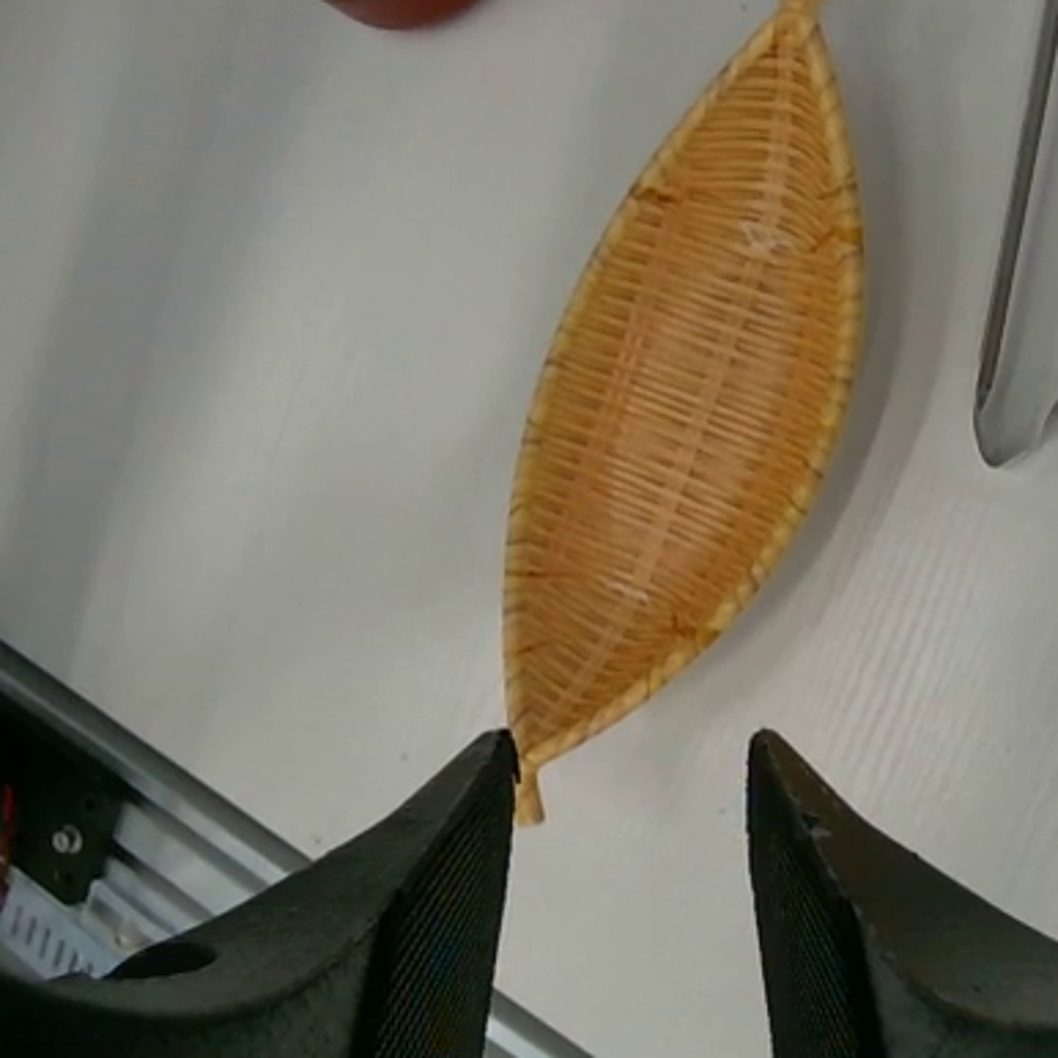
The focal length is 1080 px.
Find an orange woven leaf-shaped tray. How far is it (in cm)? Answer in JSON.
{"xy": [700, 363], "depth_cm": 37.4}
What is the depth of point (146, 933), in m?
0.503
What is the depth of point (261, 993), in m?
0.062
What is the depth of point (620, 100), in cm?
39.0
